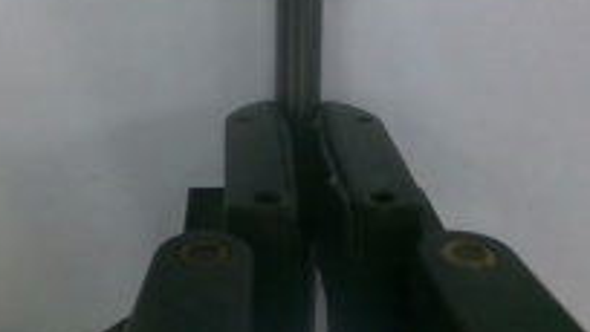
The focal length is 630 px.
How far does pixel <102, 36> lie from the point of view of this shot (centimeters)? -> ~10.7 centimeters
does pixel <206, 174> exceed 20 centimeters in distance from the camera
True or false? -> False
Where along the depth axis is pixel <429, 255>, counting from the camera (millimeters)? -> ~70 millimeters
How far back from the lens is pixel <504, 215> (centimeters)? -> ~11.6 centimeters
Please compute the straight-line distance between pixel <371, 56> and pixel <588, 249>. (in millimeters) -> ~52 millimeters
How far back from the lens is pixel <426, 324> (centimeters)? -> ~6.7 centimeters
